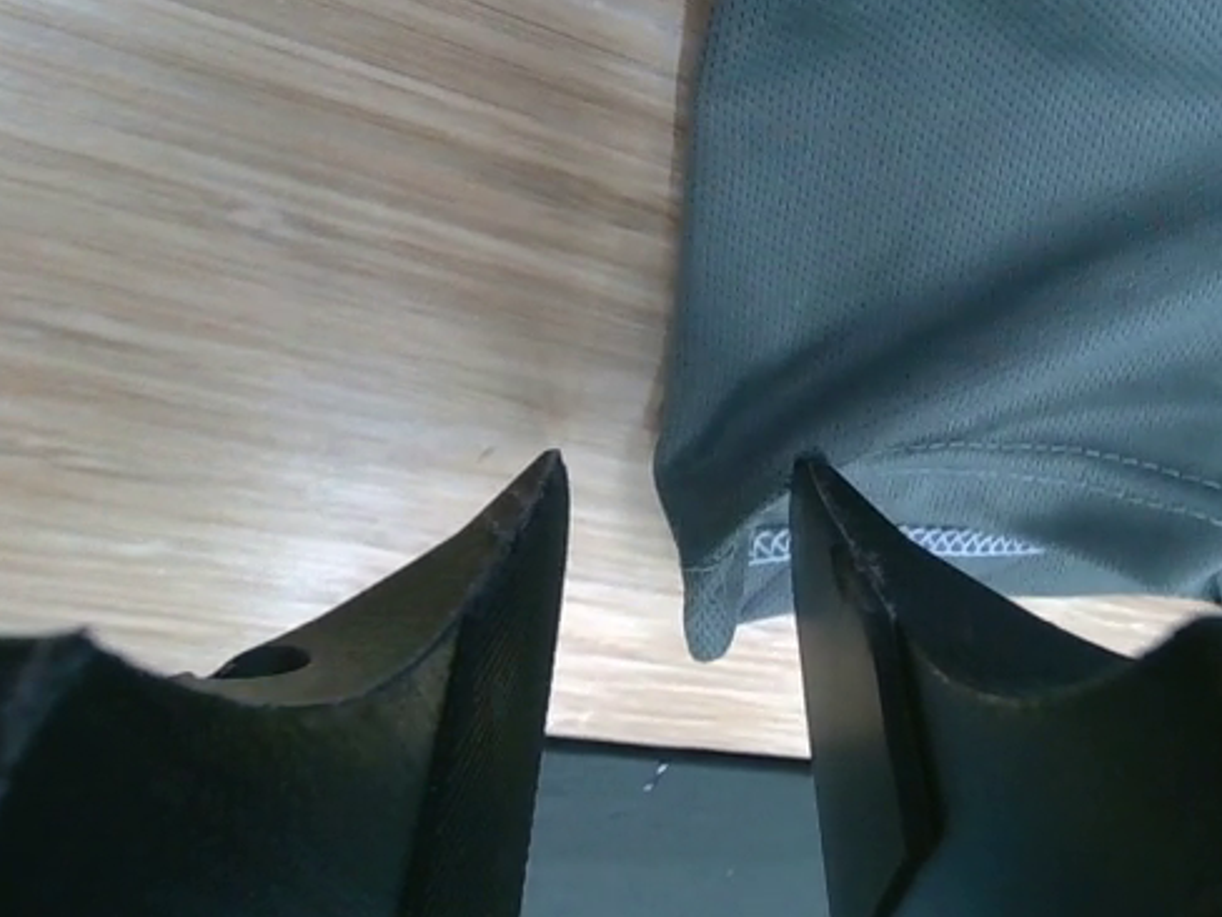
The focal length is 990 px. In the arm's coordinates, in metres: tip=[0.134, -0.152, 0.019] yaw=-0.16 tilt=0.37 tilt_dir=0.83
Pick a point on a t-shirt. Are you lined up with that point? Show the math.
T-shirt: at (1095, 174)
Spot straight below the gripper: (676, 462)
Gap right in the picture ≈ 0.062 m
Gap up in the picture ≈ 0.042 m
Picture right, in the arm's axes = (cos(yaw), sin(yaw)) = (cos(-0.16), sin(-0.16)) = (0.987, -0.159)
Picture up, in the arm's axes = (-sin(yaw), cos(yaw)) = (0.159, 0.987)
Move = gap right × picture right + gap up × picture up = 0.062 × (0.987, -0.159) + 0.042 × (0.159, 0.987) = (0.068, 0.032) m
Goal = tip + move = (0.134, -0.152) + (0.068, 0.032) = (0.202, -0.120) m
Distance to move = √(0.068² + 0.032²) = 0.075 m
Lined up (within 0.02 m)? 0.075 ≥ 0.02, so no
